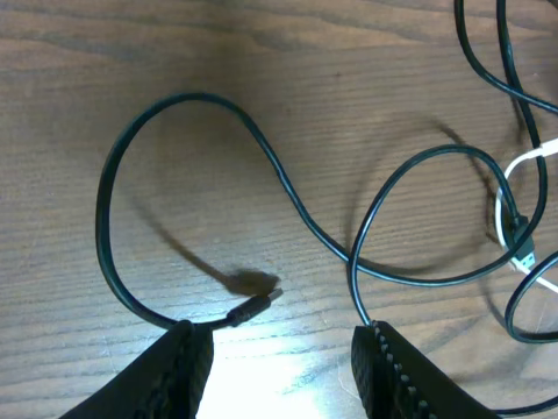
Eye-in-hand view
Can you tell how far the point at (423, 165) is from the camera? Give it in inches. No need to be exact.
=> around 9 inches
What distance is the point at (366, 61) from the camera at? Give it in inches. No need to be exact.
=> around 9 inches
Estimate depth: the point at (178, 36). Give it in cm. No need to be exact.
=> around 21 centimeters
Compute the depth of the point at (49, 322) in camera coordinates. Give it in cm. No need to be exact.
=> around 20 centimeters
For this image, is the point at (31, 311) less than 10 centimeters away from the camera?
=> no
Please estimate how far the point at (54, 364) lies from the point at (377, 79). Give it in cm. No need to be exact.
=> around 24 centimeters
